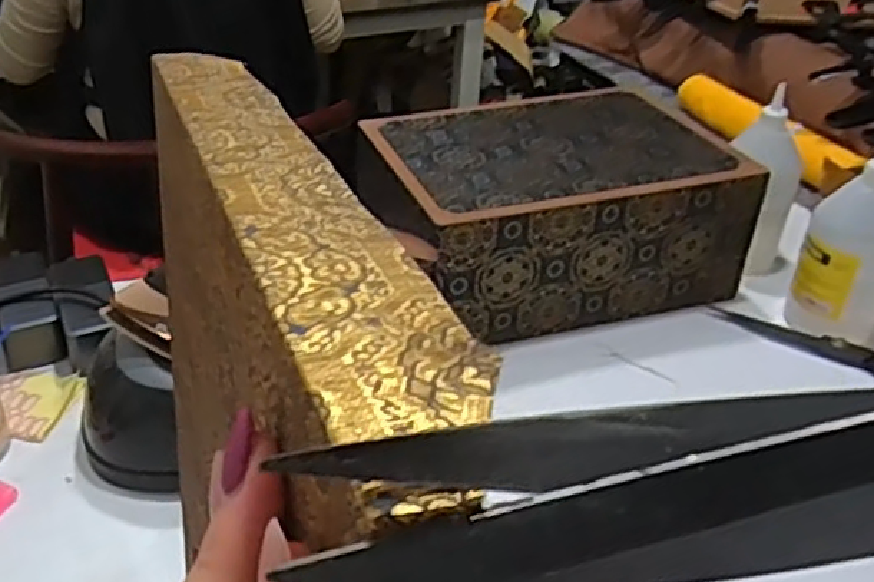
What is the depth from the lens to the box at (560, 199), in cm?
84.8
